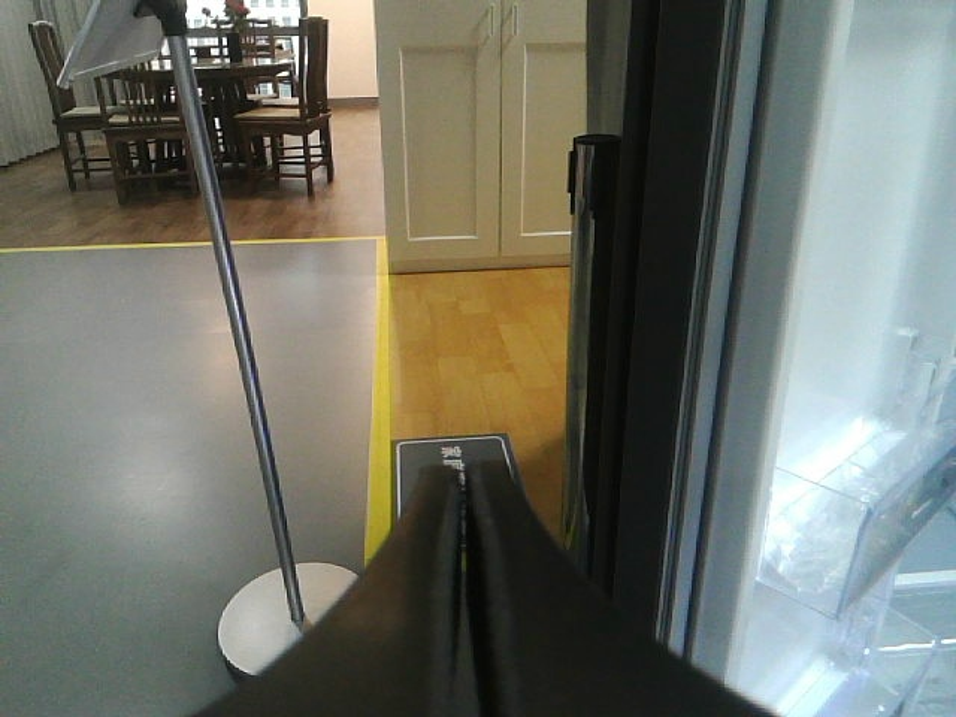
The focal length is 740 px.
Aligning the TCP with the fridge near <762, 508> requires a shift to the right.
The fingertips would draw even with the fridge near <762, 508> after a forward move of 26 cm.
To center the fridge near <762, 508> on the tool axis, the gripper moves 18 cm right and 19 cm down.
